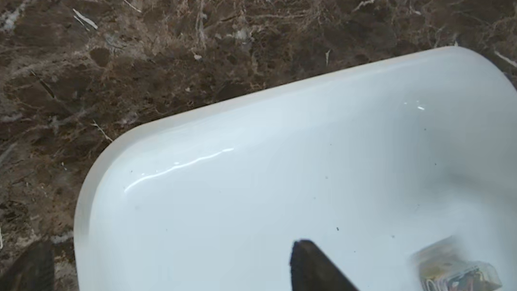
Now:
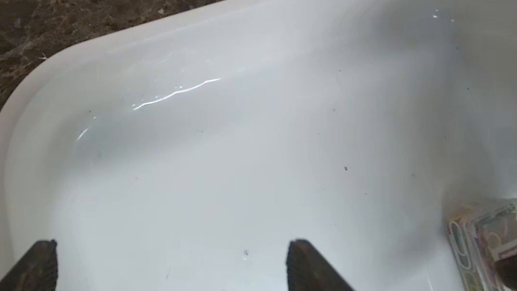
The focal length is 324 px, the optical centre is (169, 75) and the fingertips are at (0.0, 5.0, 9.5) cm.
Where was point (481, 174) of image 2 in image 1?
[449, 239]
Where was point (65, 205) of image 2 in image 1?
[111, 251]
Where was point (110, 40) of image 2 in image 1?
[161, 124]
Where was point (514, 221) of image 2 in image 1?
[478, 281]
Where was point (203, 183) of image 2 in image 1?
[222, 237]
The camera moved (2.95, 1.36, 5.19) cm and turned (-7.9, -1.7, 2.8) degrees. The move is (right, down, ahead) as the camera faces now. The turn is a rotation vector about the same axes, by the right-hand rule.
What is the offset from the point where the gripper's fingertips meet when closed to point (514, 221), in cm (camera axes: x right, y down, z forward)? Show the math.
Same point in image 1: (478, 281)
Lens distortion: small
Without the rotation = (478, 281) rotated by (7.9, 1.7, -2.8) degrees = (482, 213)
Disparity in x = 482 - 514 = -32 px
Pixels from centre = 482 - 169 = 313 px
Depth = (focal length * move right - pixels from centre * move ahead) / disparity = (324 * 2.95 - 313 * 5.19) / (-32) = (955.8 - 1624.47) / (-32) = -668.67 / (-32) = 20.9 cm
Right of the camera: about 22.4 cm
Down from the camera: about 8.7 cm
Offset = (right, down, depth) - fingertips = (22.4, 8.7, 20.9) - (0.0, 5.0, 9.5) = (22.4, 3.7, 11.4) cm
Between the fingers? no
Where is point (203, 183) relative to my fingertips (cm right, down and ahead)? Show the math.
Same point in image 1: (222, 237)
Lens distortion: small
Without the rotation = (222, 237) rotated by (7.9, 1.7, -2.8) degrees = (235, 182)
Disparity in x = 235 - 203 = 32 px
Pixels from centre = 235 - 169 = 66 px
Depth = (focal length * move right - pixels from centre * move ahead) / disparity = (324 * 2.95 - 66 * 5.19) / 32 = (955.8 - 342.54) / 32 = 613.26 / 32 = 19.2 cm
Right of the camera: about 2.0 cm
Down from the camera: about 6.0 cm
Offset = (right, down, depth) - fingertips = (2.0, 6.0, 19.2) - (0.0, 5.0, 9.5) = (2.0, 1.0, 9.7) cm
Between the fingers? no
